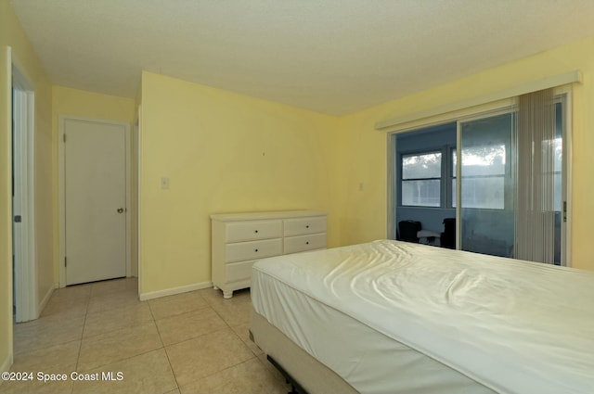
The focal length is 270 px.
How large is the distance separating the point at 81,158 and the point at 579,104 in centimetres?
515

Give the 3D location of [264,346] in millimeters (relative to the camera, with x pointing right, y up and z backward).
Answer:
(-197, -896, -1631)

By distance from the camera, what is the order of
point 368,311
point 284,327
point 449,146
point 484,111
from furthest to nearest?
point 449,146 > point 484,111 > point 284,327 > point 368,311

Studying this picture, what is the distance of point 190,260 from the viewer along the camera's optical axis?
310 cm

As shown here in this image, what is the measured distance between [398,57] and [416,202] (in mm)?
3890

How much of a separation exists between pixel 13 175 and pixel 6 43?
1.05 meters

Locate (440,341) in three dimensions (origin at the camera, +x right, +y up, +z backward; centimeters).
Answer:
(43, -44, -82)

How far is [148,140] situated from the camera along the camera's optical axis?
9.30 feet

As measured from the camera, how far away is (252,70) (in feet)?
9.25

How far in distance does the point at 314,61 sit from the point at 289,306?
225 centimetres

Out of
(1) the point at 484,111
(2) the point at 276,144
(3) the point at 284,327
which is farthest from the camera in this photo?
(2) the point at 276,144

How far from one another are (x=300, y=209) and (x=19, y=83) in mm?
3131

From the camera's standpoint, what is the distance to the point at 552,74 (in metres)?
2.41

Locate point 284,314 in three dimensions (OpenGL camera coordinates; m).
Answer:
(-0.06, -0.61, -1.40)

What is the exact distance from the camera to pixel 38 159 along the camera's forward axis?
8.34 feet

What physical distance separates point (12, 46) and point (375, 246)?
3004 mm

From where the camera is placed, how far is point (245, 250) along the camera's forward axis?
299cm

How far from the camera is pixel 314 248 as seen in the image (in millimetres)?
3572

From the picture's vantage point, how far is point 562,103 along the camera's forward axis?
2402 millimetres

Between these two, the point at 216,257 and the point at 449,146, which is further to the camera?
the point at 449,146

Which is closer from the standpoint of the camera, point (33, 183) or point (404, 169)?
point (33, 183)

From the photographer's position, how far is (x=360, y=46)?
2359mm

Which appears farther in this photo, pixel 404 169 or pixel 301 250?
pixel 404 169
